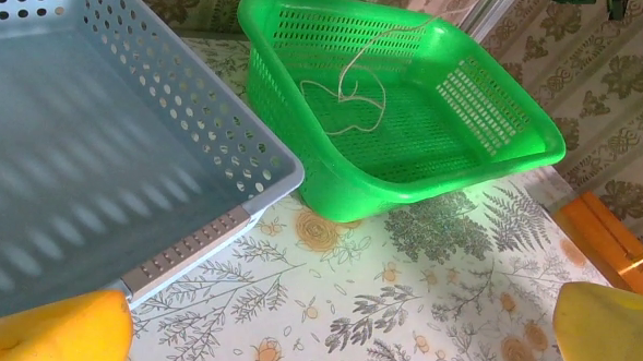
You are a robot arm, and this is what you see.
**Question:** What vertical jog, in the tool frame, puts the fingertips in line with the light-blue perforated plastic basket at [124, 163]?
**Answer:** Down: 8.1 cm

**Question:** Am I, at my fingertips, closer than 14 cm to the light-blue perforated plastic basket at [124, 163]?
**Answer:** No

